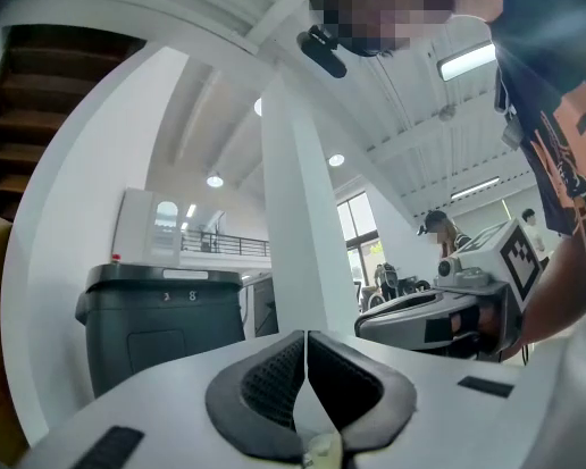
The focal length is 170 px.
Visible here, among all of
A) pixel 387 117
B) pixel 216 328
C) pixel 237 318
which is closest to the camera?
pixel 216 328

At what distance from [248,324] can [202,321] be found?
23.74 inches

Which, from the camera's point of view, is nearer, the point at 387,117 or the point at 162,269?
the point at 162,269

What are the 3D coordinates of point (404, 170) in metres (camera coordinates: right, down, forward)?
(1.518, -0.901, 2.029)

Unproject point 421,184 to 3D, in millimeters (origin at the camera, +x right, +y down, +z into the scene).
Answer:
(2089, -855, 2345)

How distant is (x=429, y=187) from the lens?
7.822ft

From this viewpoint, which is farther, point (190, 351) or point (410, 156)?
point (410, 156)

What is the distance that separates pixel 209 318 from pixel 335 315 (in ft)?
1.31

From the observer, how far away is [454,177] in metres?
2.10

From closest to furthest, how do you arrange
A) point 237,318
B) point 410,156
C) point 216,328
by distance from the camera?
point 216,328, point 237,318, point 410,156

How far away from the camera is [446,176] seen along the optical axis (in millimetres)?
2120

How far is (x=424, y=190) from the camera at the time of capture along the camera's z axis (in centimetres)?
244.5

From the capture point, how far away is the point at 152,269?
1.307 ft

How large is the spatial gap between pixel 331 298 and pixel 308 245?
0.19 metres

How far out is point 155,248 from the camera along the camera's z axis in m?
1.15

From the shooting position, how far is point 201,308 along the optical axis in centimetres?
47.9

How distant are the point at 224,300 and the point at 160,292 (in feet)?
0.68

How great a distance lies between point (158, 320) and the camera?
1.219 ft

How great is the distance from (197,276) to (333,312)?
0.43 metres

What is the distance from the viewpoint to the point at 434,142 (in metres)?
1.64

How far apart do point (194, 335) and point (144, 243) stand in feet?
3.60

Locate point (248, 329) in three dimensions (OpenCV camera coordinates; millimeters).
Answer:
(-291, 599, 979)
